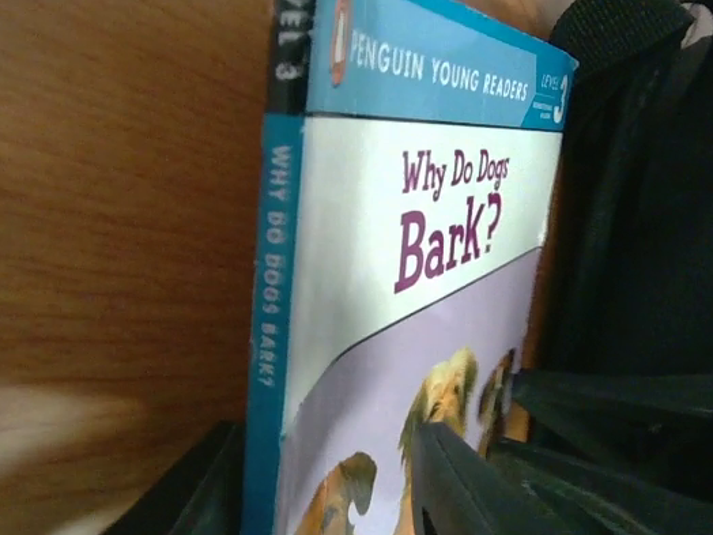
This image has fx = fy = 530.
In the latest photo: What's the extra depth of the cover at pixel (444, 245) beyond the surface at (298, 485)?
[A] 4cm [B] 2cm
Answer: [A]
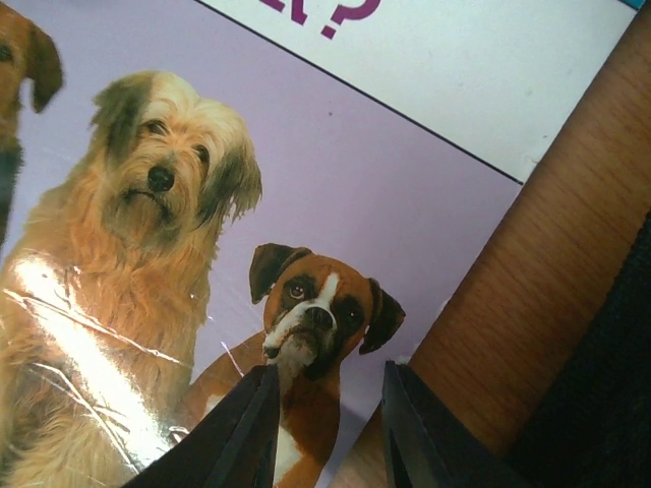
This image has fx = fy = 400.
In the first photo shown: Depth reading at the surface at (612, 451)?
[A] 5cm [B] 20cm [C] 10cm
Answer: [B]
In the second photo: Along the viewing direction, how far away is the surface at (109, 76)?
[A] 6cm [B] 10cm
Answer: [B]
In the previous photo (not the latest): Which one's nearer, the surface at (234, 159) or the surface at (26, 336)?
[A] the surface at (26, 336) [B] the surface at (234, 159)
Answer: [A]
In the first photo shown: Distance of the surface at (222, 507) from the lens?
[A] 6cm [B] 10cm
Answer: [A]
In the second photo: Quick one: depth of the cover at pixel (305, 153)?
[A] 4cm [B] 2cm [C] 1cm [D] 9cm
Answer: [D]
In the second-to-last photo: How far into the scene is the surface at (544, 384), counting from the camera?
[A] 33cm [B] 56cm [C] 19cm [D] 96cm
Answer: [C]
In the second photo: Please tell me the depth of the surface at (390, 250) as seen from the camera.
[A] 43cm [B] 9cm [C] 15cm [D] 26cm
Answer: [B]
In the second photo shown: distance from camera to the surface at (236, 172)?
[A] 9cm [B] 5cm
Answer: [A]
